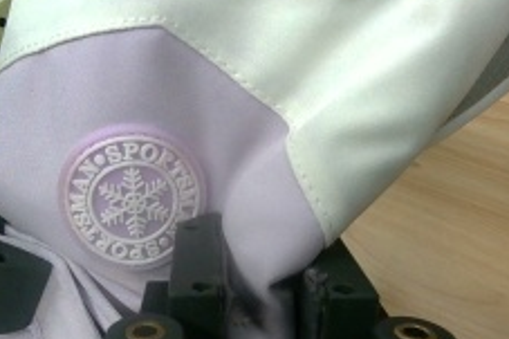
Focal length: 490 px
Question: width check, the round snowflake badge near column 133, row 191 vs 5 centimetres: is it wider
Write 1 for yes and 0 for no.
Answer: 0

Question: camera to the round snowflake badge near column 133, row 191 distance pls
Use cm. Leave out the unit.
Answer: 9.4

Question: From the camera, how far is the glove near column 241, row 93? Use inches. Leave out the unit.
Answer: 3.4

